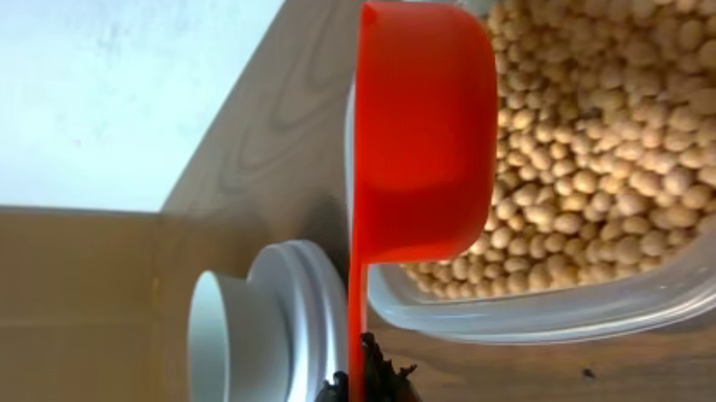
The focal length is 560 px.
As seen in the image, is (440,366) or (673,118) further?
(440,366)

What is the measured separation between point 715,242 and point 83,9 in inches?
22.17

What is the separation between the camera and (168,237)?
41.21 inches

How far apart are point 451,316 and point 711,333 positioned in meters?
0.081

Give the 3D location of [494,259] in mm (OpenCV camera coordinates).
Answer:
(44, 19, 182)

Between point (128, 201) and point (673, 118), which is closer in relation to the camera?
point (673, 118)

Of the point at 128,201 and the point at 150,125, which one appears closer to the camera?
the point at 150,125

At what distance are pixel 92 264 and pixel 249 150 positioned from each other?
0.656m

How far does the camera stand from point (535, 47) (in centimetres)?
17.4

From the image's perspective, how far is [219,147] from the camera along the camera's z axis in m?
0.729

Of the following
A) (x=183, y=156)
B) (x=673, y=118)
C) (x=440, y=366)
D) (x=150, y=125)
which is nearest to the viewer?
(x=673, y=118)

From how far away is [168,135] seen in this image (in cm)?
80.8

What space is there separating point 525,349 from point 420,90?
0.174 m

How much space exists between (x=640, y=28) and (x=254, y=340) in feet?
0.925

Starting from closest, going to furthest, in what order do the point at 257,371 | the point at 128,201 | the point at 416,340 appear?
1. the point at 416,340
2. the point at 257,371
3. the point at 128,201

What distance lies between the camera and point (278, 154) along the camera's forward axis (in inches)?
20.90

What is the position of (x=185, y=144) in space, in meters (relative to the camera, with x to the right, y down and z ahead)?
(-0.259, -0.085, 0.839)

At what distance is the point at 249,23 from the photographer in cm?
56.8

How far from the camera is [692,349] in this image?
0.582 ft

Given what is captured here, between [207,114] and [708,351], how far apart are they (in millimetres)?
679

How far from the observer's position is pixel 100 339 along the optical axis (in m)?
1.069

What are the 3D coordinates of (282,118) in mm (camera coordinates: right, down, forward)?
(-71, -77, 526)

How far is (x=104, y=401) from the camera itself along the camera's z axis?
3.413ft
